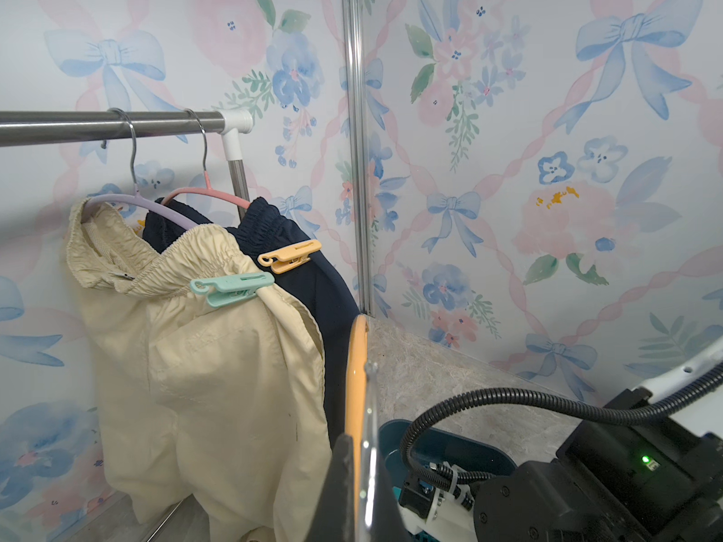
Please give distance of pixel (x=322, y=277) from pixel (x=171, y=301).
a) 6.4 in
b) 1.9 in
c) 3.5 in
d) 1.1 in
a) 6.4 in
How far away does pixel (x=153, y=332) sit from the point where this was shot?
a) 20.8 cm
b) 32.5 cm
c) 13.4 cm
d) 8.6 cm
b) 32.5 cm
